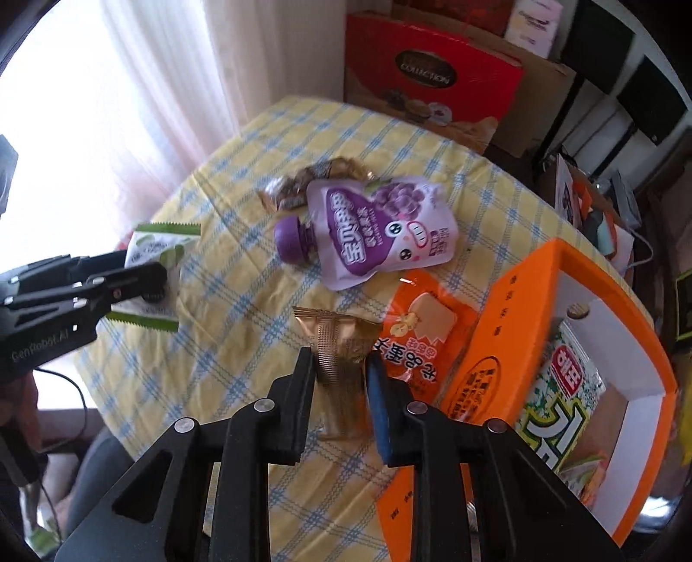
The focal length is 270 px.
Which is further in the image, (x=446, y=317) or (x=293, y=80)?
(x=293, y=80)

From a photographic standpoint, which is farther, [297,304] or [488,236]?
[488,236]

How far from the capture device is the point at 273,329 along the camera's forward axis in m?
0.17

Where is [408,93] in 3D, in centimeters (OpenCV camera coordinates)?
(13.6, -37.9, 40.8)

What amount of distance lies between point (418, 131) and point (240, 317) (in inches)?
9.43

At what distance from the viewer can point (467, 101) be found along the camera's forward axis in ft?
1.17

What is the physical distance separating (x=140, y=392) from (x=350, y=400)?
0.532ft

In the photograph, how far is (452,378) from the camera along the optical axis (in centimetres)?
15.2

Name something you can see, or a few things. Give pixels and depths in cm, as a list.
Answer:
- purple pouch [376, 234]: 17.0 cm
- open orange box [540, 302]: 9.5 cm
- gold wrapper [335, 333]: 11.2 cm
- brown wrapper [311, 181]: 17.5 cm
- orange packet [424, 328]: 15.7 cm
- red gift box [428, 86]: 37.0 cm

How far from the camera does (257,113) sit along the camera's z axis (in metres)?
0.27

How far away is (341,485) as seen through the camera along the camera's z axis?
0.13 metres

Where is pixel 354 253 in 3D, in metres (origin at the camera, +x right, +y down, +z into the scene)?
(0.009, -0.022, 0.166)

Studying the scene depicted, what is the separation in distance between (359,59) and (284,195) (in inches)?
16.97

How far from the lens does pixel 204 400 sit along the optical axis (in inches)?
5.87

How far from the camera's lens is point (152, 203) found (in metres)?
0.37

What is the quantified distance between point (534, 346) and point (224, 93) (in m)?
0.36

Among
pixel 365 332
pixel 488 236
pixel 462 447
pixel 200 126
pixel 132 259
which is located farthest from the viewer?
pixel 200 126

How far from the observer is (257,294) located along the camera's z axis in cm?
17.4
